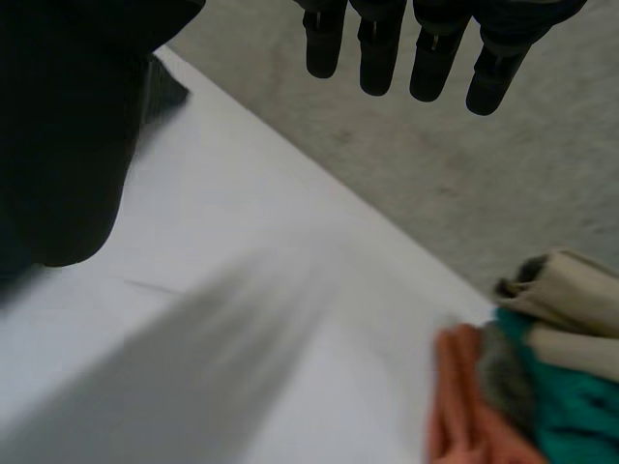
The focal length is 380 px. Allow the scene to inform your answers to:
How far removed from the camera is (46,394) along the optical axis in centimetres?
17.6

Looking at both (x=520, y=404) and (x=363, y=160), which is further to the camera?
(x=363, y=160)

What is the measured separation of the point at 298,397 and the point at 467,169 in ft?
1.735

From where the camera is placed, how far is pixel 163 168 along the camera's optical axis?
0.384m

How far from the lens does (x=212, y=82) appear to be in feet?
2.430

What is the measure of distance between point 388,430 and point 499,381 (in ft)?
0.341

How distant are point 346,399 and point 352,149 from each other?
0.501 metres

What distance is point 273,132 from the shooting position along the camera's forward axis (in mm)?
719

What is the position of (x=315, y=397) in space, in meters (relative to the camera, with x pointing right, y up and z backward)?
(0.007, -0.121, -0.272)

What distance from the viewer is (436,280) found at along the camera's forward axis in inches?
24.16

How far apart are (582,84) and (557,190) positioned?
0.163 m

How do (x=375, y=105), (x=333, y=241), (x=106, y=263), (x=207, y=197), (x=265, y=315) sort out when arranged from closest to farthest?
1. (x=106, y=263)
2. (x=265, y=315)
3. (x=207, y=197)
4. (x=333, y=241)
5. (x=375, y=105)

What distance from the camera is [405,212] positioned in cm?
70.7

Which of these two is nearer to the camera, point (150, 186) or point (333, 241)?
point (150, 186)

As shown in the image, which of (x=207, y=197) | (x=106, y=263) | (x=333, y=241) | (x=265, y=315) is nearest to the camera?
(x=106, y=263)

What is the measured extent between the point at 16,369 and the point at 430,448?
28.2cm

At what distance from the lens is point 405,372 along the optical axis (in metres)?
0.359

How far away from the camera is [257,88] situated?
0.722 meters

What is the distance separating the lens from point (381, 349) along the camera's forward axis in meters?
0.365

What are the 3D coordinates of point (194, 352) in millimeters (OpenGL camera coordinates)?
(-71, -79, -242)

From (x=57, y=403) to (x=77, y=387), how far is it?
0.011 meters

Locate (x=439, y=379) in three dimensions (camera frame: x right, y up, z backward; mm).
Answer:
(133, -150, -379)

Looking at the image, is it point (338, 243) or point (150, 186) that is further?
point (338, 243)
